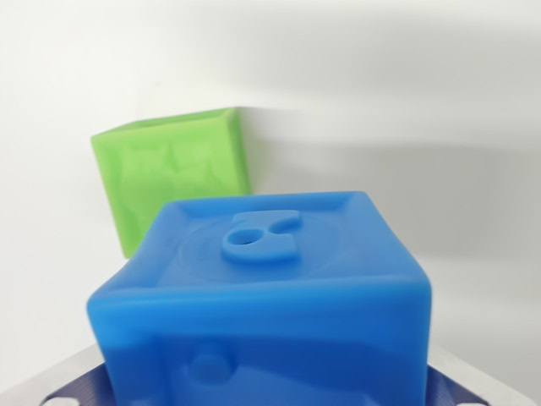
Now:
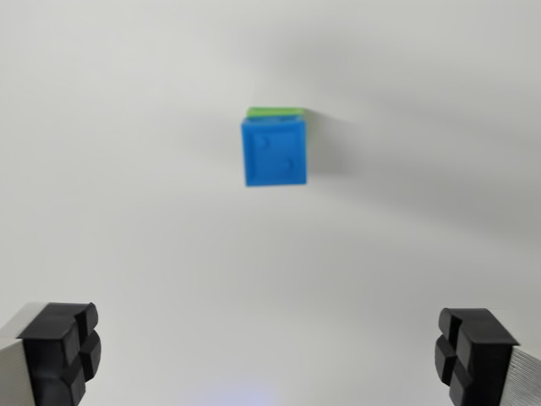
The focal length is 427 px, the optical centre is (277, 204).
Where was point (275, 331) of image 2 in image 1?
out of view
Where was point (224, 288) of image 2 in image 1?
out of view
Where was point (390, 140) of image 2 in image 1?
[427, 146]
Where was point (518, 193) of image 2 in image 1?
out of view
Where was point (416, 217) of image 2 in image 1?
[498, 285]
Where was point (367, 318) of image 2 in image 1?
out of view
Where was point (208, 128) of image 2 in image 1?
[59, 175]
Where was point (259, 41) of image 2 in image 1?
out of view
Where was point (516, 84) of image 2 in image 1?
out of view
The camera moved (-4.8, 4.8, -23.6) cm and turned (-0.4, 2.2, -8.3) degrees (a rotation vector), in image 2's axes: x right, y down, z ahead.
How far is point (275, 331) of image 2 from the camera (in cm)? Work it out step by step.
In image 1: out of view, so can't triangulate
Estimated depth ≈ 53.7 cm
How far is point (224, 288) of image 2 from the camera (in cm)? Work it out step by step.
In image 1: out of view, so can't triangulate
Estimated depth ≈ 52.0 cm
